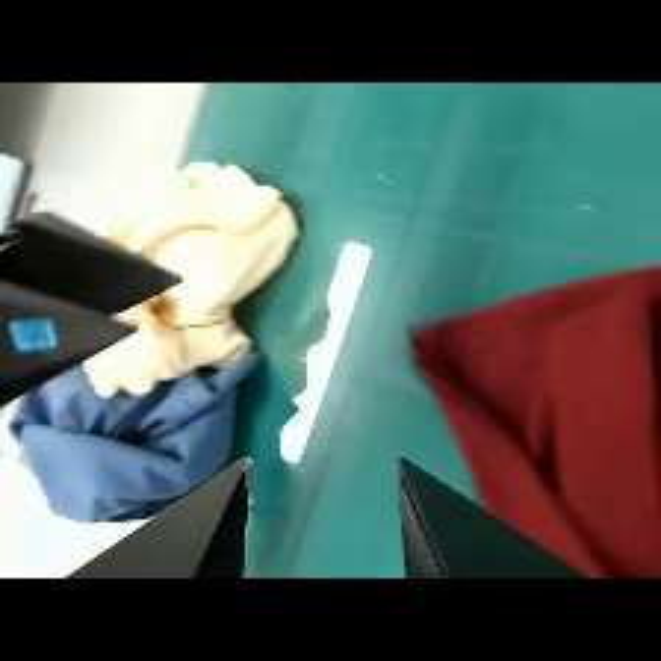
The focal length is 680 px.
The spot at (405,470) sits 15.6 centimeters from the camera.
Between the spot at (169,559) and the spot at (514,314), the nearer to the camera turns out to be the spot at (169,559).
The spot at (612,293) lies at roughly 32.5 centimeters from the camera.
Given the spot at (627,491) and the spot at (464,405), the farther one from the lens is the spot at (464,405).
